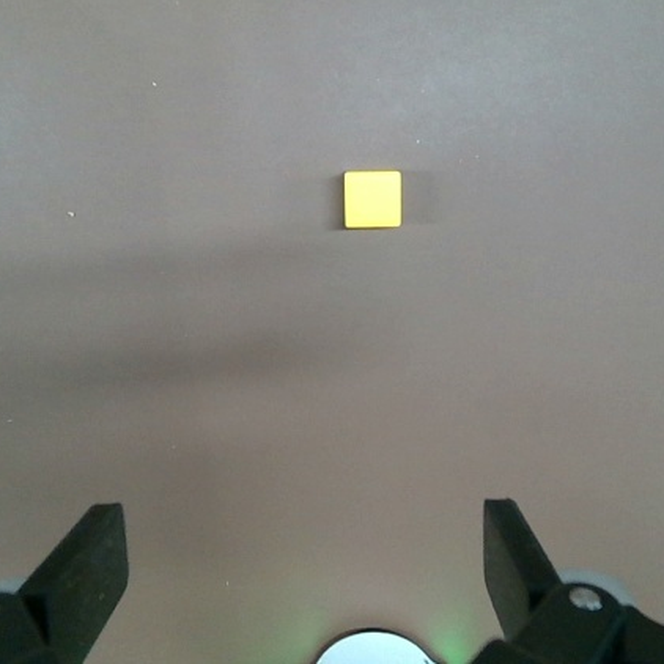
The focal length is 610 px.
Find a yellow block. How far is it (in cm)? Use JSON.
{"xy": [370, 191], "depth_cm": 55.8}
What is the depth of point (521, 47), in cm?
56.0
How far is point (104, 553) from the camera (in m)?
0.14
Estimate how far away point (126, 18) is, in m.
0.56
